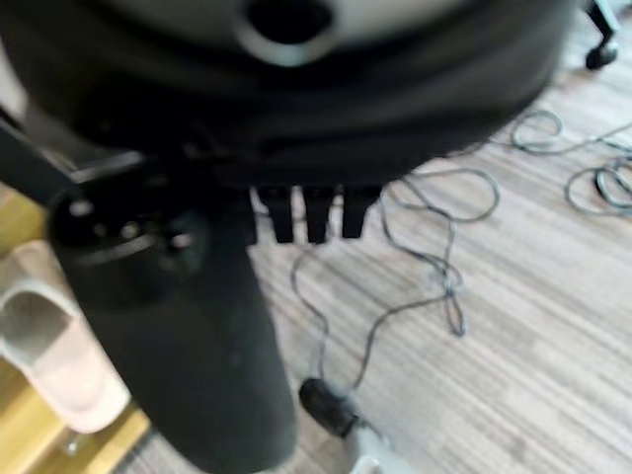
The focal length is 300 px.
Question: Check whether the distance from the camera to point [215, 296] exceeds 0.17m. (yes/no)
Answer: no

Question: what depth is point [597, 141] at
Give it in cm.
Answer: 63.4

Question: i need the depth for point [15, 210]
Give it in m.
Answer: 0.376

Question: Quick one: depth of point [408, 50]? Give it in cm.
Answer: 4.4

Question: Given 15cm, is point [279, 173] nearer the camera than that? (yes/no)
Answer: yes

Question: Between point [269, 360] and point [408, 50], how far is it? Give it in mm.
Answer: 94

